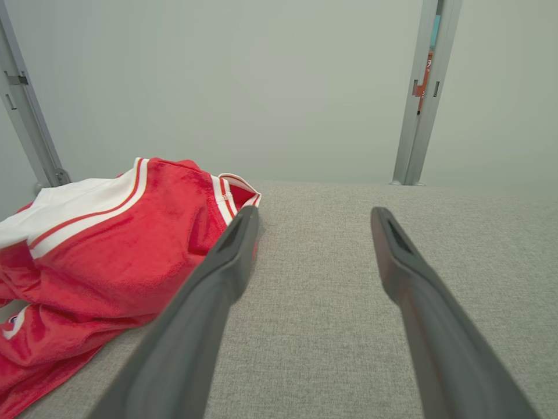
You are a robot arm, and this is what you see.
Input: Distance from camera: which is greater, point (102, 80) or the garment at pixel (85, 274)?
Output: Point (102, 80), by depth.
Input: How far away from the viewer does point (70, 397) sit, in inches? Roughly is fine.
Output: About 8 in from the camera.
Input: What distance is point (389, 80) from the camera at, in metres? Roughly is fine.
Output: Approximately 0.63 m.
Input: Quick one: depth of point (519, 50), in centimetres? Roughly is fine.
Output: 55 cm or so.
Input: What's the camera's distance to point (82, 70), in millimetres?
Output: 728 mm from the camera.
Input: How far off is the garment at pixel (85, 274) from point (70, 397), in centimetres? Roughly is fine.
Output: Around 8 cm.
